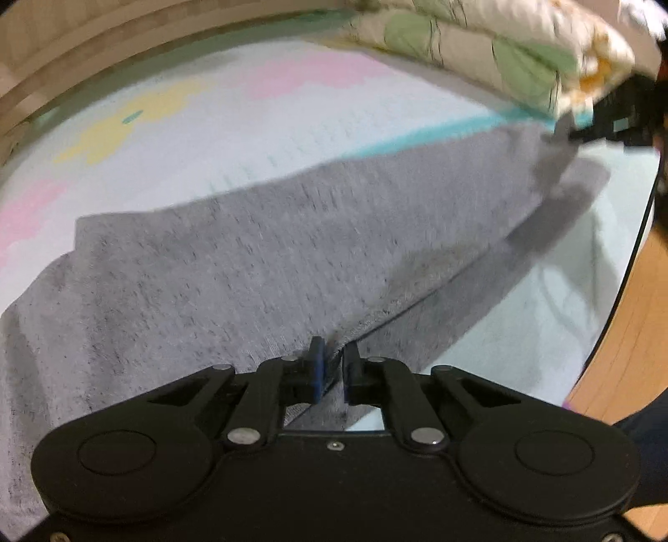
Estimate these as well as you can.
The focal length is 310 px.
Prompt: Which one is more distant from the lens: the spot at (218, 470) or the spot at (578, 329)?
a) the spot at (218, 470)
b) the spot at (578, 329)
Response: b) the spot at (578, 329)

Prompt: closest to cam between the spot at (270, 409) and the spot at (164, 102)?
a) the spot at (164, 102)
b) the spot at (270, 409)
Response: b) the spot at (270, 409)

Prompt: Q: distance between the spot at (173, 169) and the spot at (570, 370)?
a) 46.4 inches
b) 9.7 inches
c) 16.3 inches
d) 27.5 inches
Response: c) 16.3 inches

Prompt: How far into the scene is the spot at (570, 370), counting from the camera?
a) 6.3 inches
b) 3.2 inches
Response: a) 6.3 inches

Prompt: Would you say the spot at (455, 62) or the spot at (173, 169) is farther from the camera?
a) the spot at (455, 62)
b) the spot at (173, 169)
Response: a) the spot at (455, 62)

